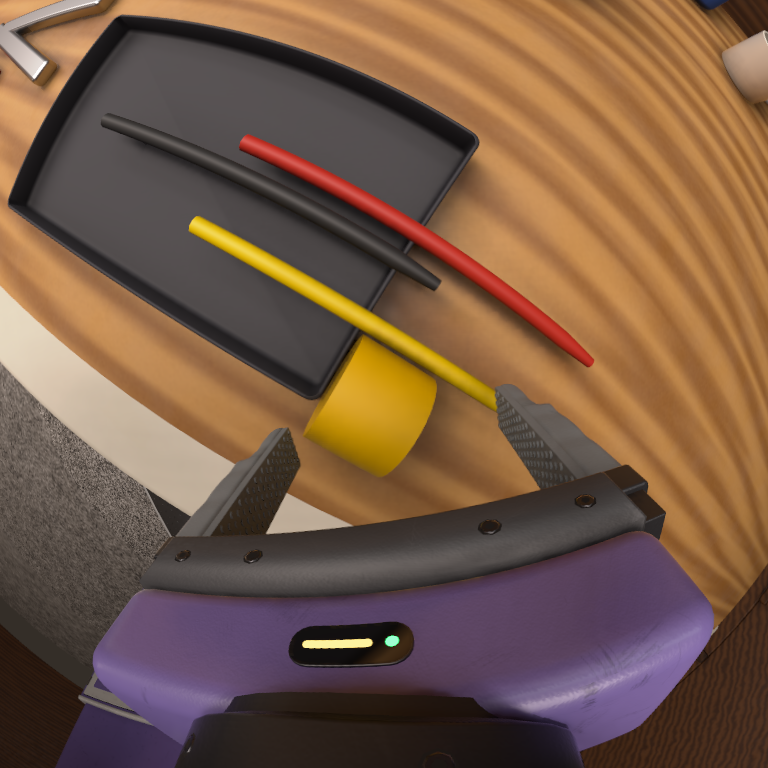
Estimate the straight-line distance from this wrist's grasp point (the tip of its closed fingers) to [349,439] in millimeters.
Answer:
24

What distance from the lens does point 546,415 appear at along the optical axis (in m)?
0.13

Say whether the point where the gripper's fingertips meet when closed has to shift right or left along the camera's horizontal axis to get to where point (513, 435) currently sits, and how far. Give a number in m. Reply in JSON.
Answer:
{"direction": "right", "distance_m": 0.054}

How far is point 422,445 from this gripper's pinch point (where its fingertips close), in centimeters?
8.1

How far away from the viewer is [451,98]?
0.638ft

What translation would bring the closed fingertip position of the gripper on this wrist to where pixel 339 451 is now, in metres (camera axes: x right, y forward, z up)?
(-0.030, 0.006, -0.014)

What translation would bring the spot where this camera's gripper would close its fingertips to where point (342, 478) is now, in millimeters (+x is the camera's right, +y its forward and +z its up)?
(-37, 77, -48)

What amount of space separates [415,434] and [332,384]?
0.06m

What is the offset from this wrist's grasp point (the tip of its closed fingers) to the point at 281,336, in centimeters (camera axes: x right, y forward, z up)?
(-7.4, 4.5, 5.5)

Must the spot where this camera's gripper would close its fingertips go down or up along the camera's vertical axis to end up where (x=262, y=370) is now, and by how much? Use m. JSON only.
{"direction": "up", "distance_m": 0.032}

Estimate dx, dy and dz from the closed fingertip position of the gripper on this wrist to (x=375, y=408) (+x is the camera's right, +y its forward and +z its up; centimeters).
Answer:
(-0.9, -0.7, 1.1)

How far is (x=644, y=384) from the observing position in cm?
25.8

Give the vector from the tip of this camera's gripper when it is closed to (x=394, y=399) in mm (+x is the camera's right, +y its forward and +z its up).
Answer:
(0, -4, 16)

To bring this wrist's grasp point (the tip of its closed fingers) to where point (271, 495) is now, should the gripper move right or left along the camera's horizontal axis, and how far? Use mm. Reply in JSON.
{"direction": "left", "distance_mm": 55}

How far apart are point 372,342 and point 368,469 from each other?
0.07 metres

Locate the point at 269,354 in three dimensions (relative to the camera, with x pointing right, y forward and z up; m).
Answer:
(-0.078, 0.231, 0.020)

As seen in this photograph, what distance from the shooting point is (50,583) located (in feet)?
4.76

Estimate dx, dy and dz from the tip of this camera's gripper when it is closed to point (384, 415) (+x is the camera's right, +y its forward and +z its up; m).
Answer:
(-0.005, -0.006, 0.008)

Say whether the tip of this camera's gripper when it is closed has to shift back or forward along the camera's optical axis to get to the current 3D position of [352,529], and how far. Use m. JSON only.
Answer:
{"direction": "back", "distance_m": 0.112}

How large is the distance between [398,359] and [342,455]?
0.205 feet
